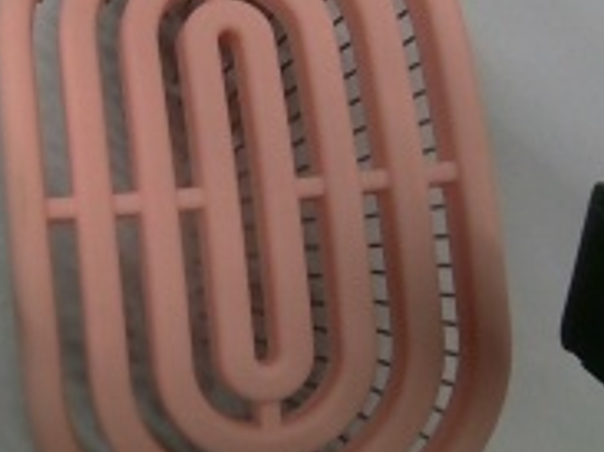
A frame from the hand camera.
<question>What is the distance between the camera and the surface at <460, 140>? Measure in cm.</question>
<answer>Estimated at 11.5 cm.</answer>
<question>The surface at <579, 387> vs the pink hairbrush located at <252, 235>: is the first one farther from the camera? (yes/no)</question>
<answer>yes</answer>
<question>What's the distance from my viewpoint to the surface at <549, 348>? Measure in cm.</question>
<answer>That's 16.0 cm.</answer>
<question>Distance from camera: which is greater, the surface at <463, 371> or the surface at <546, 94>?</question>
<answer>The surface at <546, 94> sits farther back.</answer>
